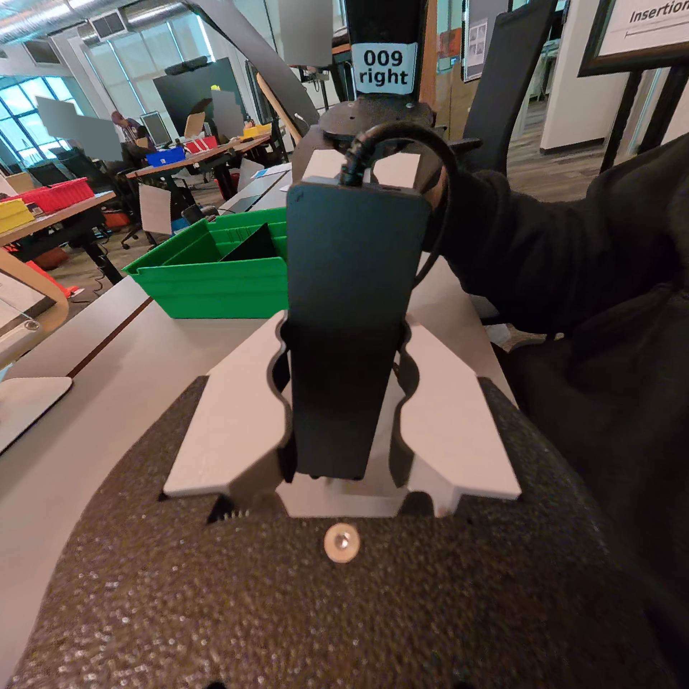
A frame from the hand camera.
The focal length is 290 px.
### Tell me how far into the scene the green bin at <212, 284> sits, measured from the camera.
Options: 0.417 metres | 0.283 metres | 0.615 metres | 0.906 metres
0.417 metres

### Is the camera more than 0.2 metres away from the black USB hub at <354, 298>?
Options: No | Yes
No

### So how far is pixel <68, 249> from the black USB hub at <354, 298>?
Options: 6.031 metres | 9.035 metres | 13.535 metres
6.031 metres

